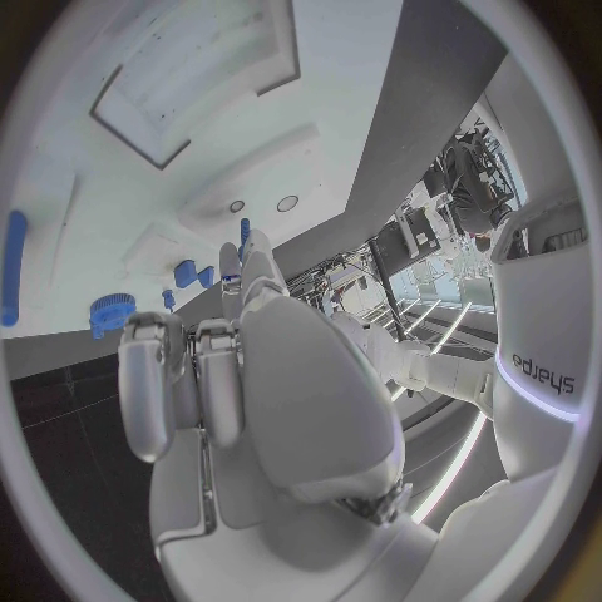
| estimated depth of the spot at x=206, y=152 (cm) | 7.2 |
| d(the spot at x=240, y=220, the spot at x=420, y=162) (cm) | 26.1 |
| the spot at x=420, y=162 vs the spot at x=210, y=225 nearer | spot at x=210, y=225 |
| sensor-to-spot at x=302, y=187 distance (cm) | 14.6 |
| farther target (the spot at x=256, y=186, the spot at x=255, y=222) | spot at x=255, y=222 |
